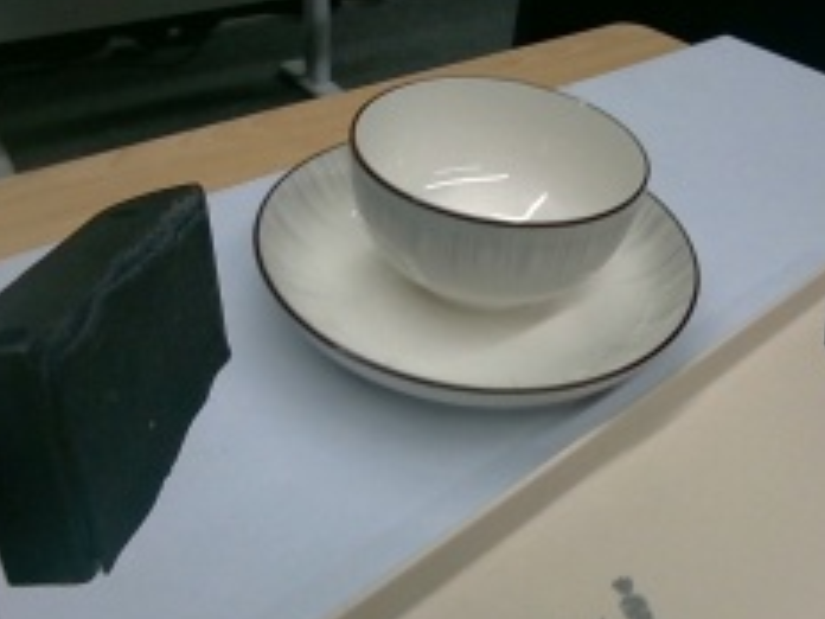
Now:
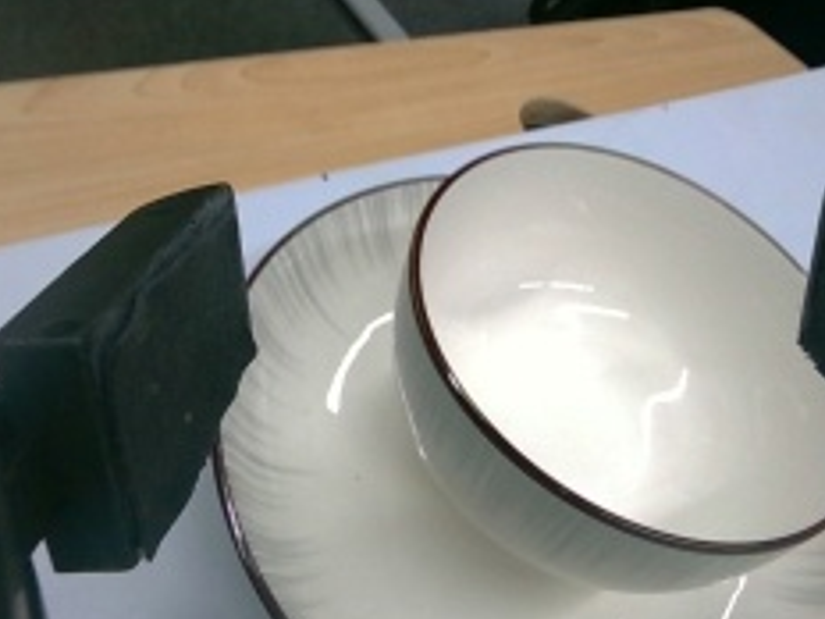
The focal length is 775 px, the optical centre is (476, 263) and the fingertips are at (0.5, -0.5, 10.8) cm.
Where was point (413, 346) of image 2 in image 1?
[367, 187]
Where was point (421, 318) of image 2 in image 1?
[369, 171]
